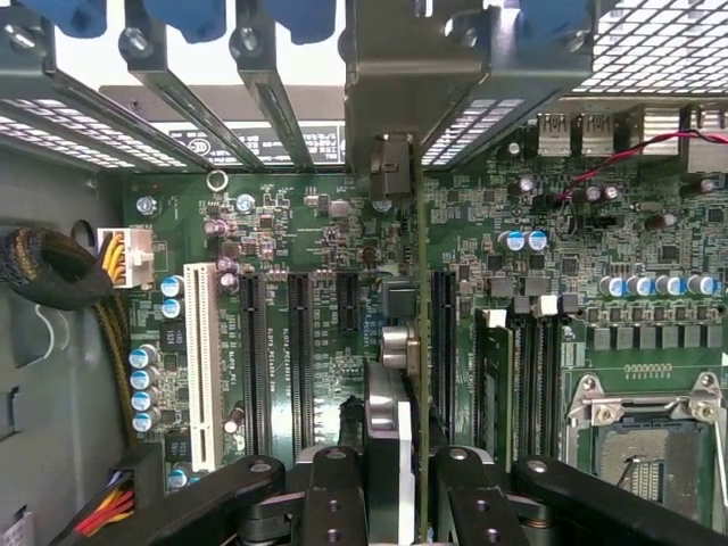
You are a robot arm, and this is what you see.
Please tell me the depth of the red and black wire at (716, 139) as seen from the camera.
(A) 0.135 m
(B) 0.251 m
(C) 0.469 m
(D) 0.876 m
(A) 0.135 m
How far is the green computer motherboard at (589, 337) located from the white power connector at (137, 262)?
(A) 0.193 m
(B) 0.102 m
(A) 0.193 m
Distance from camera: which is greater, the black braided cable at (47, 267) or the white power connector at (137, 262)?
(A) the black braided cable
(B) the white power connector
(B) the white power connector
